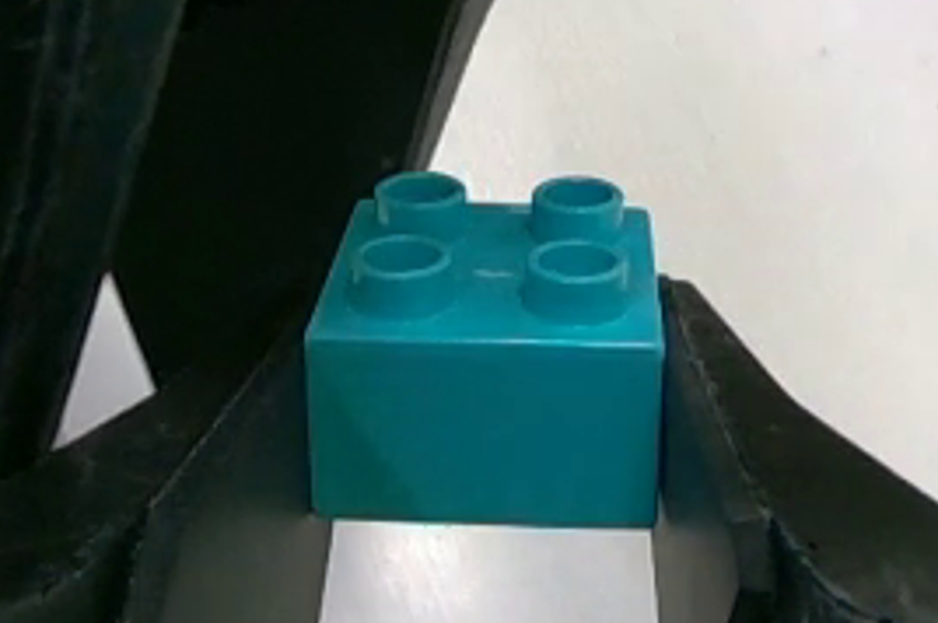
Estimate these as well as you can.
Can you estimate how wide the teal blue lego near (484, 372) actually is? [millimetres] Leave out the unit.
31
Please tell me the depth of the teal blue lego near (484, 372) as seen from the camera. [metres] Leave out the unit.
0.119
